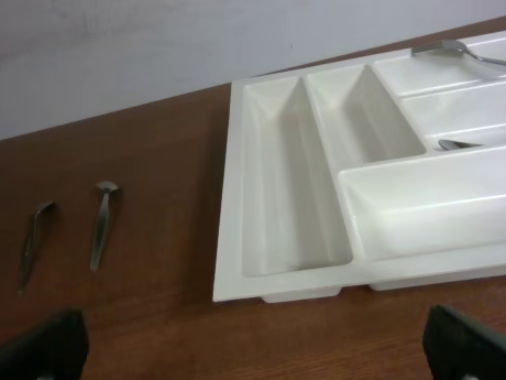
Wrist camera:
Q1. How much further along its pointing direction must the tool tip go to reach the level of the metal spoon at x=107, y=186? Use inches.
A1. 12.0 inches from the fingertips.

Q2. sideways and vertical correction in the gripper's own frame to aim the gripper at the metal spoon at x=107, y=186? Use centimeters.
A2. The gripper should go 17.5 centimeters to the left and 9.6 centimeters down.

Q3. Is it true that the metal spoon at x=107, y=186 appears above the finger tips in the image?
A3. Yes.

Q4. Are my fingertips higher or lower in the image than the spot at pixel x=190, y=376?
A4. The fingertips are higher in the image.

